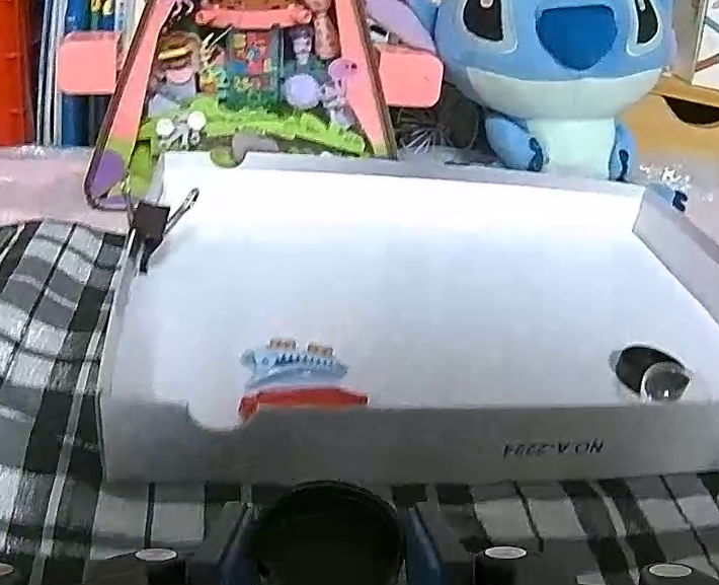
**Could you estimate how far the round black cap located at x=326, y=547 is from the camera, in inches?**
approximately 6.1 inches

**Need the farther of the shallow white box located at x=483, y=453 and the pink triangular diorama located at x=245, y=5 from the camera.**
the pink triangular diorama

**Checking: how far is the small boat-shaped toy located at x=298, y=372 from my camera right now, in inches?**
approximately 11.1 inches

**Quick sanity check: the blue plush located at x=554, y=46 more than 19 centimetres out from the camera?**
yes

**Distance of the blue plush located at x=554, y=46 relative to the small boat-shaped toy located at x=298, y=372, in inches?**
approximately 9.9 inches

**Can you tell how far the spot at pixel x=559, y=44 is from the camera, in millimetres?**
approximately 407 millimetres

